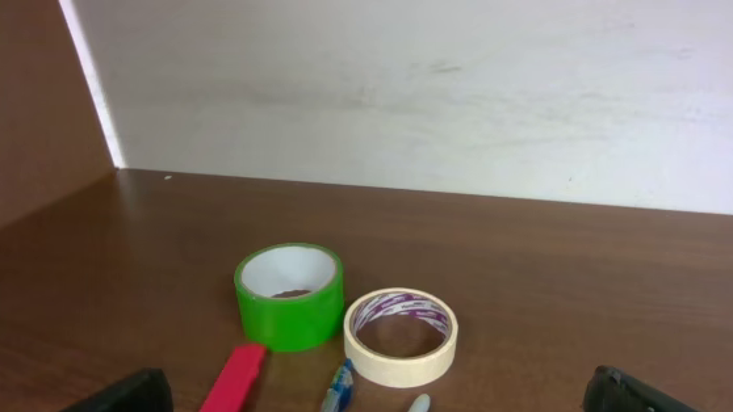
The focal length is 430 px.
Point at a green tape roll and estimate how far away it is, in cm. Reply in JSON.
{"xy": [290, 320], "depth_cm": 32.7}
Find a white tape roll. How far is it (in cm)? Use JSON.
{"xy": [389, 371], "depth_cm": 30.5}
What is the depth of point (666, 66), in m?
0.501
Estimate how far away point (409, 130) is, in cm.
59.7
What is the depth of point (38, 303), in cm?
39.6
